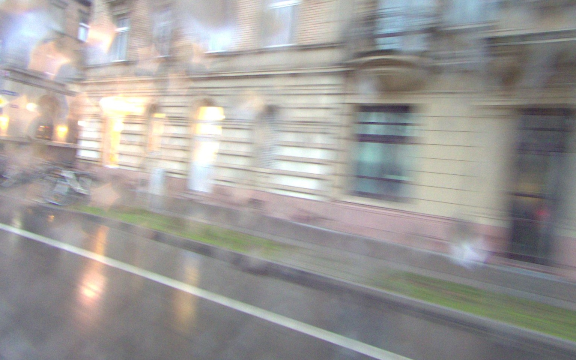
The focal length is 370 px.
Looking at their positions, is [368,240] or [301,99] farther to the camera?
[301,99]

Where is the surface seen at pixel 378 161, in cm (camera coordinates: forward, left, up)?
(1050, -257, 51)

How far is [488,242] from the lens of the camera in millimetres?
8076

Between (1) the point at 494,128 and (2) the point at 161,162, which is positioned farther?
(2) the point at 161,162

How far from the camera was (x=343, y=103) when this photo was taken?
34.8ft

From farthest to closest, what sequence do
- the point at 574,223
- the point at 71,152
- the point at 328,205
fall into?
the point at 71,152, the point at 328,205, the point at 574,223

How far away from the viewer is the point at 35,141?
28.8 m

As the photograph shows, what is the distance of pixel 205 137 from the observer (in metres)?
14.3

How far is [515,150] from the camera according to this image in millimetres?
8524

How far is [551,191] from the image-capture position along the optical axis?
816cm

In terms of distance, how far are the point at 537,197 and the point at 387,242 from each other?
352 centimetres

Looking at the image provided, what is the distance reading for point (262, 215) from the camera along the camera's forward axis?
11.8 m

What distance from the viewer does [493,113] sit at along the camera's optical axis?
8.23m

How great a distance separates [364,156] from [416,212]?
2.31m

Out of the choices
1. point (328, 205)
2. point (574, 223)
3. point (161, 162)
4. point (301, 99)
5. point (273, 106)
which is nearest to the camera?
point (574, 223)

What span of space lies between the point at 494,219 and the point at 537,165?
164 cm

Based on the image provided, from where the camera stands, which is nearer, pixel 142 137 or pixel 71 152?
pixel 142 137

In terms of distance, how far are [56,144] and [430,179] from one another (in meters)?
30.9

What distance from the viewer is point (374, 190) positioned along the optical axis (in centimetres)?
1036

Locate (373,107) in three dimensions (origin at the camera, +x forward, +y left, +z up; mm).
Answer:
(10412, -2405, 1984)

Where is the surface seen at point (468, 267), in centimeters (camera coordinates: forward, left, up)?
(761, -375, -175)

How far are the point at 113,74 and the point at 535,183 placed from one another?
1669cm

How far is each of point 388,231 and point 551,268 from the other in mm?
3560
